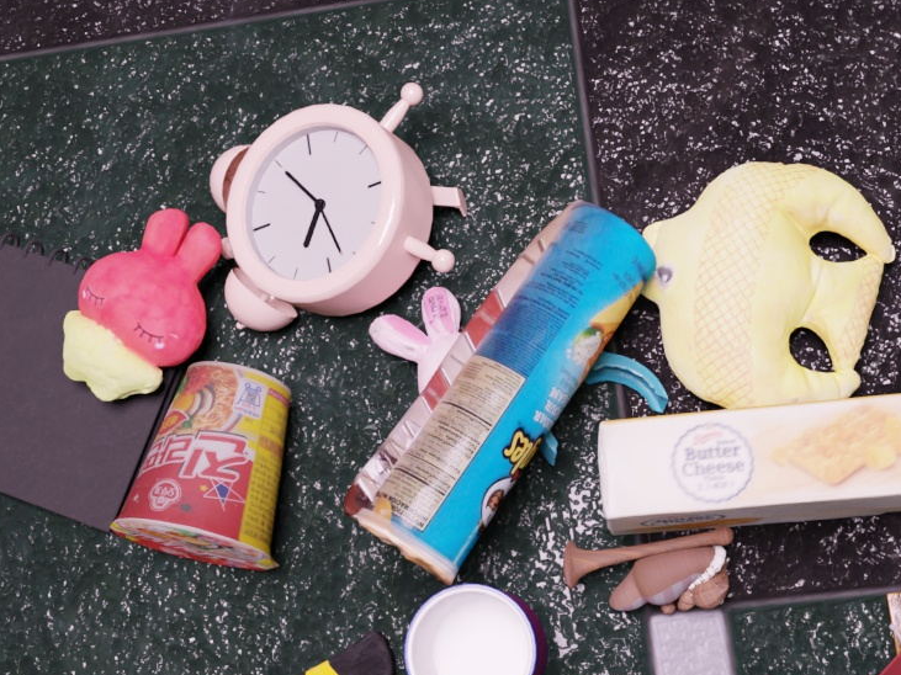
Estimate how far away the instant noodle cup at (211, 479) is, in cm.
70.7
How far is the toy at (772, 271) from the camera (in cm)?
70.2
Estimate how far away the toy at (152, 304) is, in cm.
73.5
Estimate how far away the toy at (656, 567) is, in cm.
68.1
